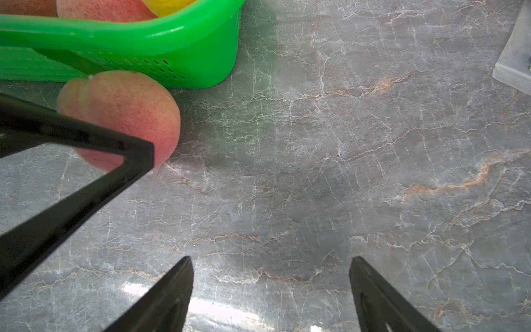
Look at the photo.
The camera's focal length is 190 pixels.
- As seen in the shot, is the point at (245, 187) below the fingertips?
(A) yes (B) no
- B
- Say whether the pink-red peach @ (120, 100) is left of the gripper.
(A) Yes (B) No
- A
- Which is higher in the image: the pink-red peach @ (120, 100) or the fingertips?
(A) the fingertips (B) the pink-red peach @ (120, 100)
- B
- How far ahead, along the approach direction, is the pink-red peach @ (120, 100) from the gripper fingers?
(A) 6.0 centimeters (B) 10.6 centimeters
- A
